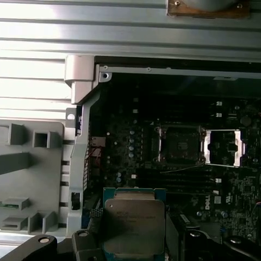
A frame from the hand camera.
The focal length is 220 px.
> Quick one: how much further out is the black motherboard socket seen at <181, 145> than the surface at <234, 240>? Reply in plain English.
The depth of the black motherboard socket seen at <181, 145> exceeds that of the surface at <234, 240> by 28.7 centimetres.
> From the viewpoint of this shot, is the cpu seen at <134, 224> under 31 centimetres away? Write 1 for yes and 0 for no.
1
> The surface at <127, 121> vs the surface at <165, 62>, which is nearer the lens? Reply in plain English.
Between the surface at <127, 121> and the surface at <165, 62>, the one that comes first in depth is the surface at <165, 62>.
